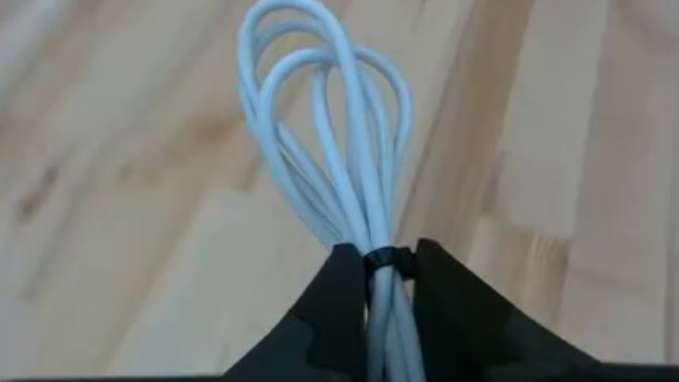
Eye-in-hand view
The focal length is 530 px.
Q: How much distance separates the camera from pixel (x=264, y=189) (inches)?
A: ~10.7 inches
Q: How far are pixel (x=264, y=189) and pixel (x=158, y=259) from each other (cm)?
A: ~6.2 centimetres
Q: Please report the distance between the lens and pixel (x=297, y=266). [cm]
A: ~25.1 centimetres
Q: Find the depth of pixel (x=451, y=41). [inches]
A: ~12.7 inches
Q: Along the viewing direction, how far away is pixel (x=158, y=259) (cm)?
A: ~25.4 centimetres
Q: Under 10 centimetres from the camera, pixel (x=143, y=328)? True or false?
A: false
